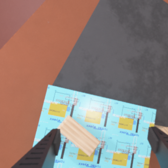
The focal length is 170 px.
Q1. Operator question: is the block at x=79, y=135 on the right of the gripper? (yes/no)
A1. No

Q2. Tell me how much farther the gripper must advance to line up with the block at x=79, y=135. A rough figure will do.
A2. 7 centimetres

